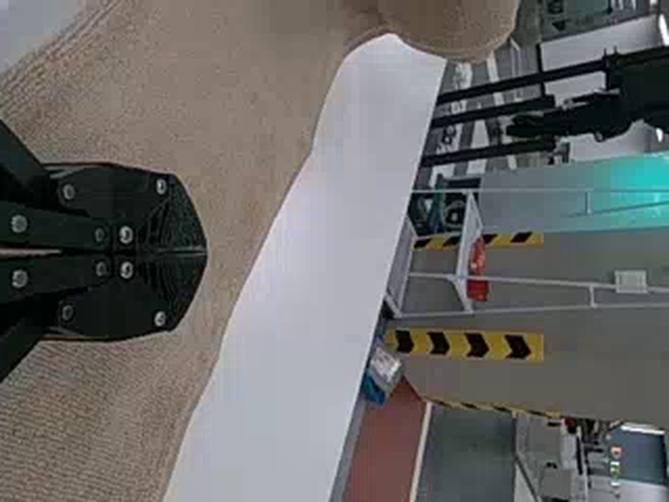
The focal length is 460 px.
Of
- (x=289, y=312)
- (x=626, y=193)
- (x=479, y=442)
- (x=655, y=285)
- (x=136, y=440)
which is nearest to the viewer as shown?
(x=136, y=440)

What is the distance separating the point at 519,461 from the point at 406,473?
14.298ft

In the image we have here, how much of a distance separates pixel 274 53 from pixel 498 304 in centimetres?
207.1

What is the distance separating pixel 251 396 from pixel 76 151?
0.189 metres

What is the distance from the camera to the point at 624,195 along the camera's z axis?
2260 millimetres

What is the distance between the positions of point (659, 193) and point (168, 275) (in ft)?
8.675

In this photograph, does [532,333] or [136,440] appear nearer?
[136,440]

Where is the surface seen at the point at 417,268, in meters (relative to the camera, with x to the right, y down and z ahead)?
(0.473, 0.101, 2.572)

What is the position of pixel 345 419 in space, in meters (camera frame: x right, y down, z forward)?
(0.011, 0.158, 0.425)

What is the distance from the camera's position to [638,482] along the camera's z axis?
10547mm

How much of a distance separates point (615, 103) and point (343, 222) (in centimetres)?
192.9

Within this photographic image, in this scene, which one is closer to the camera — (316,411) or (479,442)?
(316,411)

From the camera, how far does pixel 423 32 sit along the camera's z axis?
0.351 m

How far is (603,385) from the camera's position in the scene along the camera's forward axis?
2079 millimetres

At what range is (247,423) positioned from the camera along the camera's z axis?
313 millimetres

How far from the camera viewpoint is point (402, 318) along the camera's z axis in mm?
2398

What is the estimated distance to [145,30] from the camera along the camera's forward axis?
256 millimetres

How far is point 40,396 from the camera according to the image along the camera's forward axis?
0.200m

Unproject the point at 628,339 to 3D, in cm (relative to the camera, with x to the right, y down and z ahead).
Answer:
(124.1, 37.6, 184.3)

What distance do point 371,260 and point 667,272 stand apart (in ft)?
6.709

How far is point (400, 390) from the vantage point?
8.562 ft

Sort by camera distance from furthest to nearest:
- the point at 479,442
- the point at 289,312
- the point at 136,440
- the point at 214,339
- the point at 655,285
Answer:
the point at 479,442 → the point at 655,285 → the point at 289,312 → the point at 214,339 → the point at 136,440

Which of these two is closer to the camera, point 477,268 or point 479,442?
point 477,268
